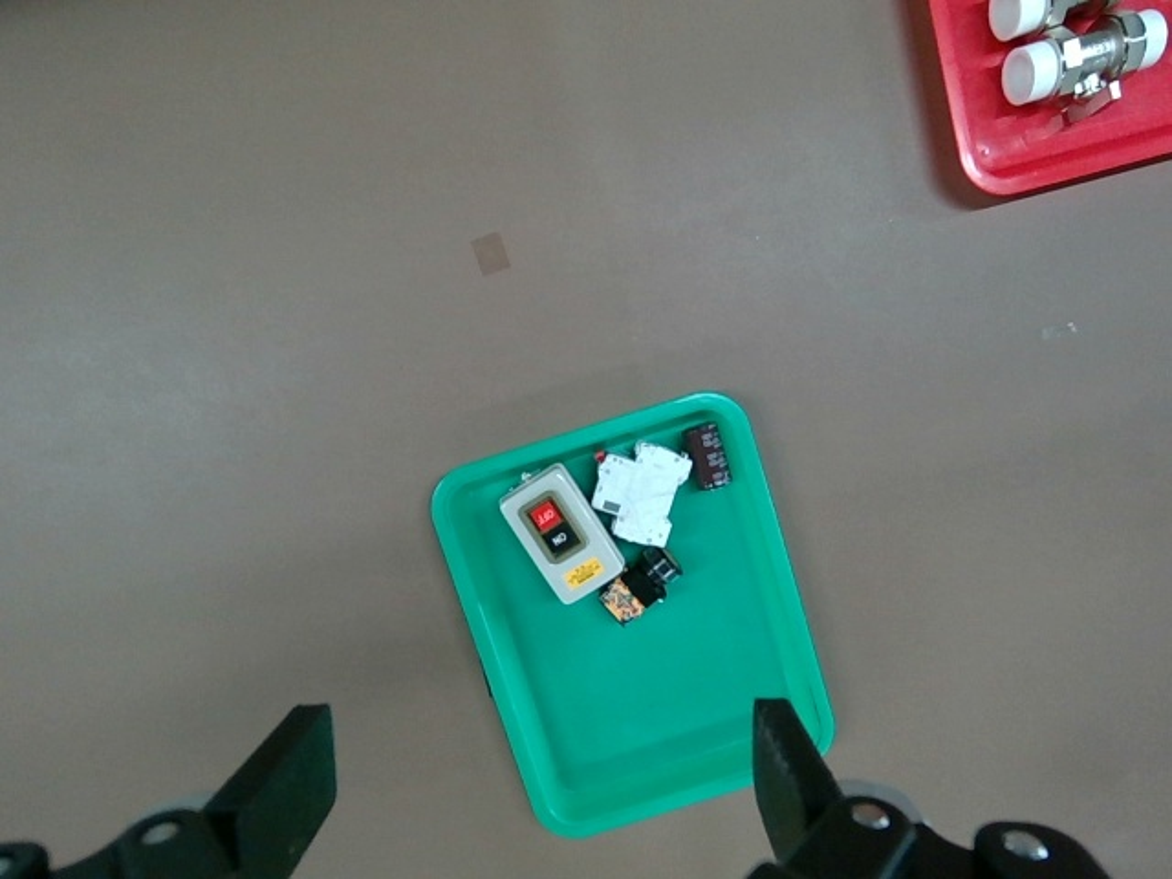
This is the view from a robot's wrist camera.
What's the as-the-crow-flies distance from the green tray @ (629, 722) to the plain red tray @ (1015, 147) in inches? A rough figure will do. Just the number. 22
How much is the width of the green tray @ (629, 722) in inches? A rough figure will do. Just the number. 10
